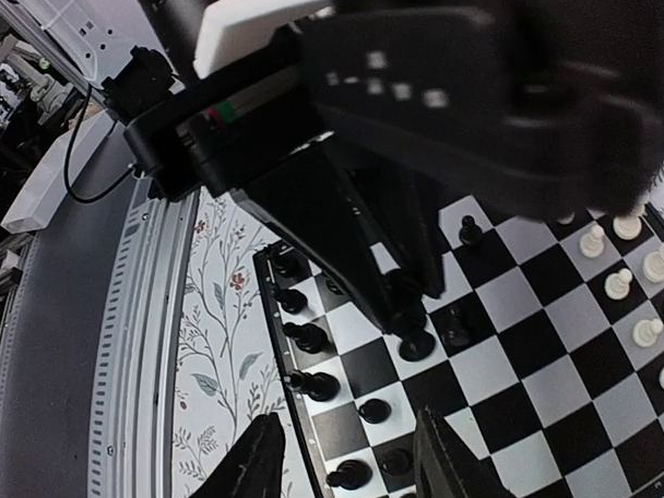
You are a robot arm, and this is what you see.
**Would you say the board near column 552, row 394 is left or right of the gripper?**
right

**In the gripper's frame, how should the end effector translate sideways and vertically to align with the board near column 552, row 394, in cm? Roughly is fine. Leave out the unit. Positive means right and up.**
[12, -6]

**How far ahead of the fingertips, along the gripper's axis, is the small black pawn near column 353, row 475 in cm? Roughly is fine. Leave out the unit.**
5

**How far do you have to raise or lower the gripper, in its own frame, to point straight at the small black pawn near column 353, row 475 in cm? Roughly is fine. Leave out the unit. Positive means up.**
-11

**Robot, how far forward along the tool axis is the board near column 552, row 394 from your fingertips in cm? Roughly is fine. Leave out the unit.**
6

